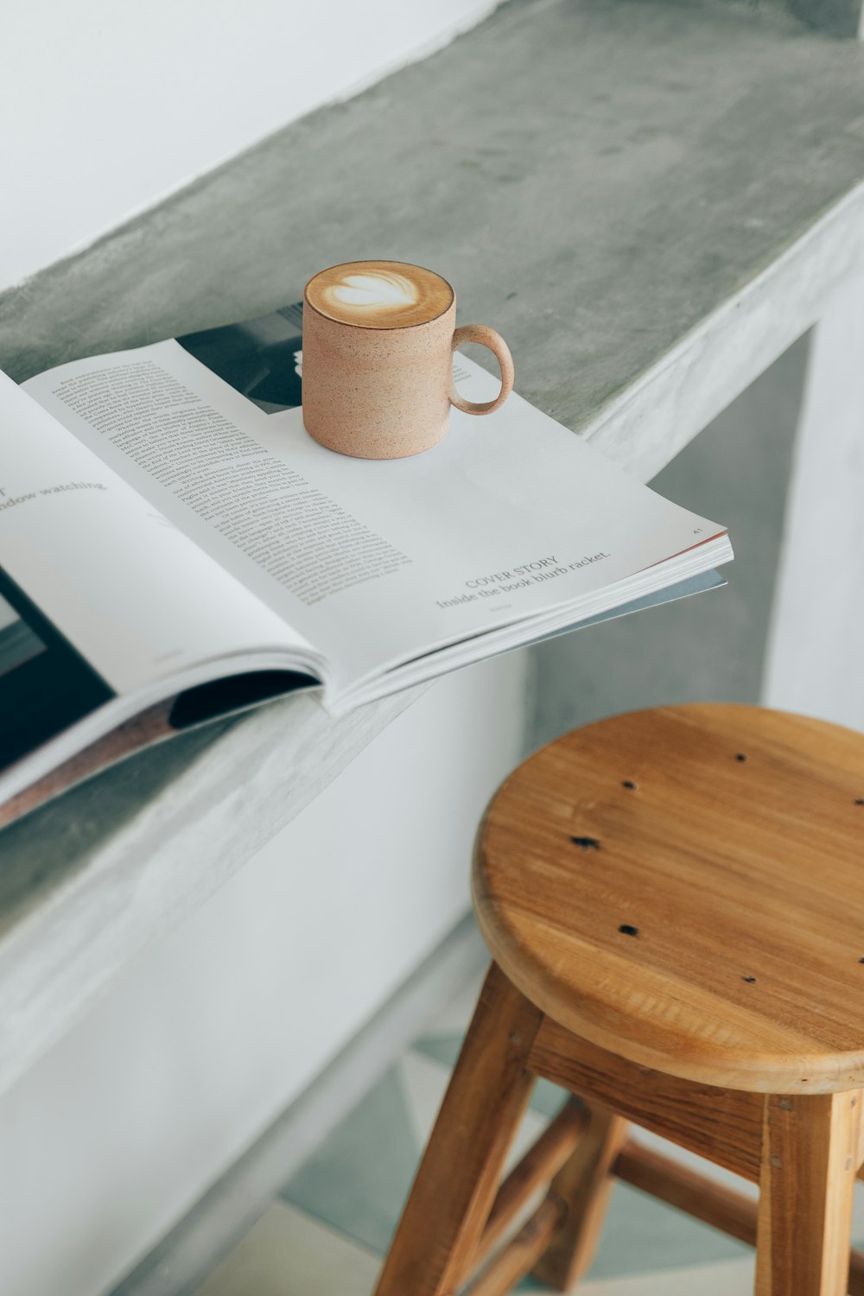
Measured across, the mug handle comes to 3.1 centimetres.
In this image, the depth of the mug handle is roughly 99.7 centimetres.
